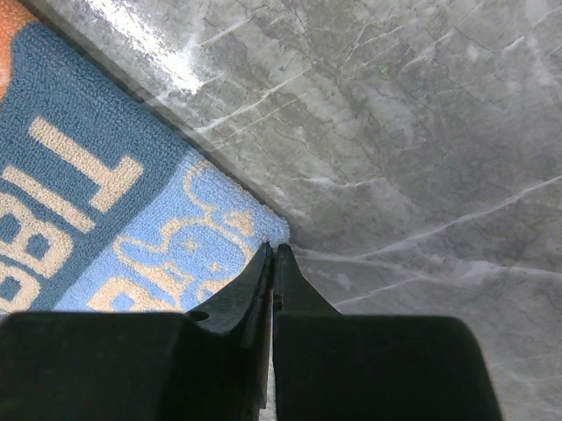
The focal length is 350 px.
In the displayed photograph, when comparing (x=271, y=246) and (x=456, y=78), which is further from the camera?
(x=271, y=246)

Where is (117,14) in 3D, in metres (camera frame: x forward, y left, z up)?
(0.114, 0.057, 0.065)

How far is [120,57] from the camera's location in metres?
0.120

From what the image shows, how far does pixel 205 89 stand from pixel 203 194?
40 millimetres

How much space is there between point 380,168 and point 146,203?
94 mm

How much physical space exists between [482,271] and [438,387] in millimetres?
133

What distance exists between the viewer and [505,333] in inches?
6.22

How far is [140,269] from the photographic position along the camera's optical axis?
0.157 meters

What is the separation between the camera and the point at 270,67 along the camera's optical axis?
11.6 centimetres

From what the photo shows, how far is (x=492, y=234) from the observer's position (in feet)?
0.443

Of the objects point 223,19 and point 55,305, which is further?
point 55,305

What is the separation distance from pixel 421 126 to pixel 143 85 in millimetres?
100

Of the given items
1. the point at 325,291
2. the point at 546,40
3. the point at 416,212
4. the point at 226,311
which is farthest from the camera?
the point at 325,291

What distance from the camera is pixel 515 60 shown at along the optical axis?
0.106 m

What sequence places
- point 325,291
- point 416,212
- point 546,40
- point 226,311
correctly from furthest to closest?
point 325,291, point 416,212, point 546,40, point 226,311

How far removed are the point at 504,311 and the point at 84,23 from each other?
202 millimetres

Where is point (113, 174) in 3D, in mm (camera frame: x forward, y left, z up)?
(136, 69, 13)

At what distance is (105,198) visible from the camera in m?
0.141

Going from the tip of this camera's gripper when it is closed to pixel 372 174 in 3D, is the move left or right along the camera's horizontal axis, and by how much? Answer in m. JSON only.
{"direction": "right", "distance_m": 0.037}

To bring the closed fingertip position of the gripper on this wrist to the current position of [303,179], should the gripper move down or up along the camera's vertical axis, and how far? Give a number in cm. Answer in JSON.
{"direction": "up", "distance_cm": 3.0}

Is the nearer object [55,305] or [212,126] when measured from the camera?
[212,126]

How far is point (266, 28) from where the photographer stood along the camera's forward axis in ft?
0.362

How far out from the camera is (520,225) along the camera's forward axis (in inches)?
5.18

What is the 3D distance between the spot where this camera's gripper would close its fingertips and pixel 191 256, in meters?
0.037

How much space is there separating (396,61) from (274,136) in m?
0.048

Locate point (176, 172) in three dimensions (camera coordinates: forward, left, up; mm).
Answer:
(134, 43, 14)

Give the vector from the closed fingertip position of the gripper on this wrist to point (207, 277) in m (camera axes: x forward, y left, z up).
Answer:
(0.007, 0.031, -0.013)
